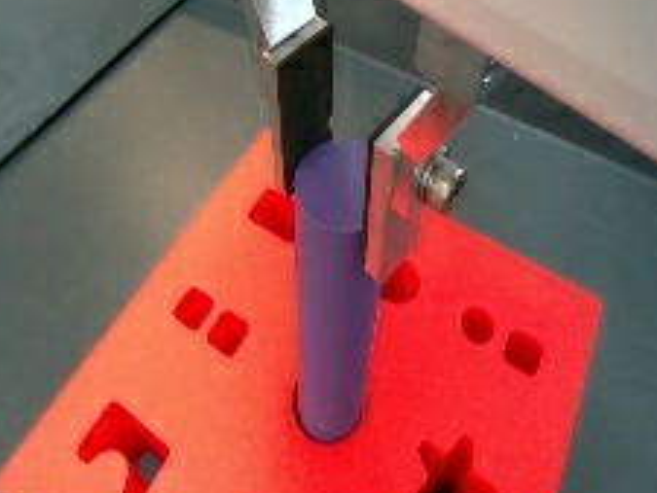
Q: Printed on a clear overhead transparency and flipped over, which side of the red block at pixel (176, 479) would the long slim purple cylinder peg show up on, left or right?
A: left
Q: From the camera's view, a person staring at the long slim purple cylinder peg hears 'look at the red block at pixel (176, 479)'. Which way do they turn, left or right?
A: left
Q: A graduated filter darkens the photo progressively toward its top edge. Which of the red block at pixel (176, 479) or the long slim purple cylinder peg gets darkened more?
A: the long slim purple cylinder peg
